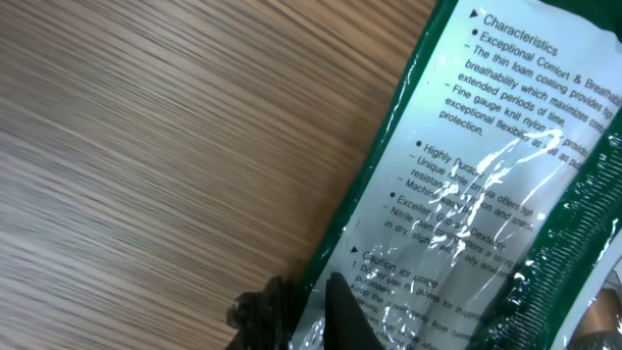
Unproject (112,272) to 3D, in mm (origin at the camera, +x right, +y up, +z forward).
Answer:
(-59, -29, 98)

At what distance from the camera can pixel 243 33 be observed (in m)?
0.09

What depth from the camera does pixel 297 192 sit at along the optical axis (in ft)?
0.33

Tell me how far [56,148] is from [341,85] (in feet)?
0.27

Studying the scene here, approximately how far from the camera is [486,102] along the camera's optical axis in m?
0.10

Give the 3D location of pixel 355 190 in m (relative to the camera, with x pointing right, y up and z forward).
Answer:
(0.013, -0.005, 0.099)

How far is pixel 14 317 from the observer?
3.84 inches

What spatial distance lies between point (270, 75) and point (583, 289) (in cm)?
11.8

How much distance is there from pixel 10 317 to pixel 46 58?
0.252 feet

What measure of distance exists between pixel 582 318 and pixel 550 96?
7.2 centimetres

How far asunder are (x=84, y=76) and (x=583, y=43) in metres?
0.14

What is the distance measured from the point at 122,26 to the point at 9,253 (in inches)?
2.88

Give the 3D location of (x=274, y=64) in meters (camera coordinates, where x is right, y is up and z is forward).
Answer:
(-0.010, 0.031, 0.094)

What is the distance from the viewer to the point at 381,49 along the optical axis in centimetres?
9.6

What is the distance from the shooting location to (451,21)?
0.305 ft

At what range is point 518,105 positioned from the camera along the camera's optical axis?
9.5 cm

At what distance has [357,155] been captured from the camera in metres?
0.10

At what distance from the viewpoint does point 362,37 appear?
0.10m
